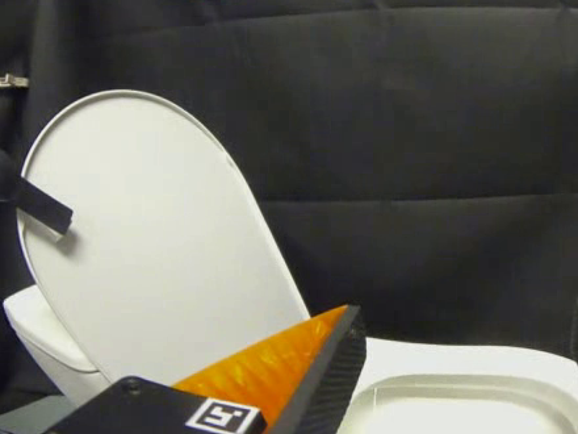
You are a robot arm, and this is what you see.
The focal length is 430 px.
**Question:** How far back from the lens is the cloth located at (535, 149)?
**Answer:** approx. 64 centimetres

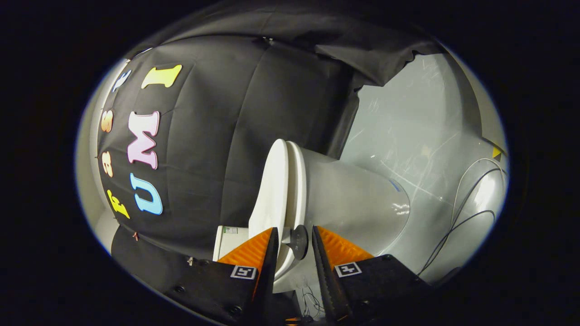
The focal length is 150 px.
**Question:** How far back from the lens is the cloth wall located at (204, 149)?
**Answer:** approx. 62 centimetres

